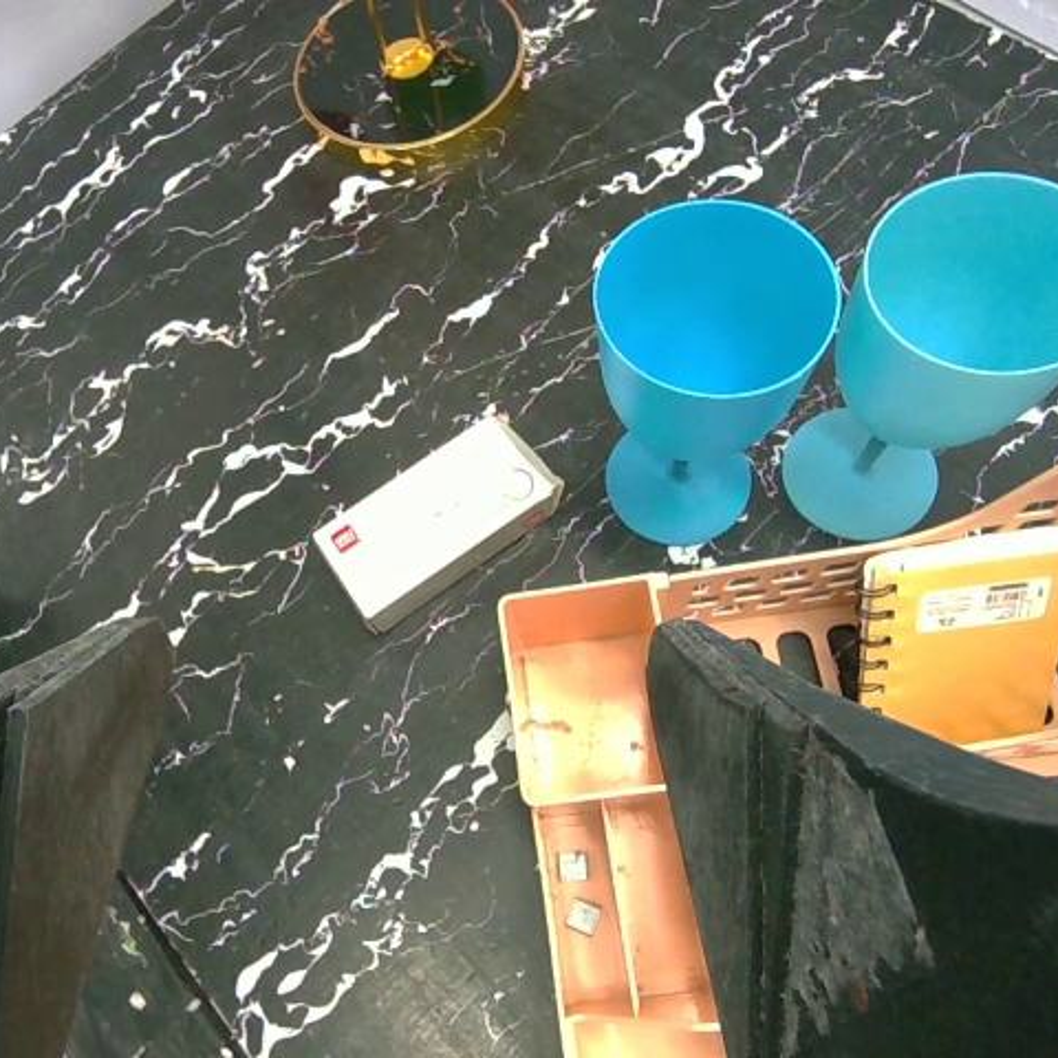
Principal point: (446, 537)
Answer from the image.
Camera-frame coordinates of the notebook (x right, y down, z forward), in centimetres?

20.6, 3.1, 34.3

